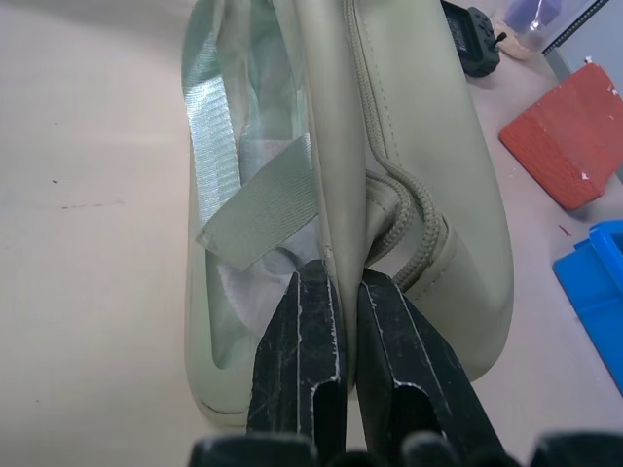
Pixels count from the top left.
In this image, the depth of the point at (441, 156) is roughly 11cm.
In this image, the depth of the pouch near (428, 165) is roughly 11cm.
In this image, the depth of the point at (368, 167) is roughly 11cm.
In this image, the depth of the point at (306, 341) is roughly 7cm.
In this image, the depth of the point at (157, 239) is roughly 22cm.
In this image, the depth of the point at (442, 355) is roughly 6cm.
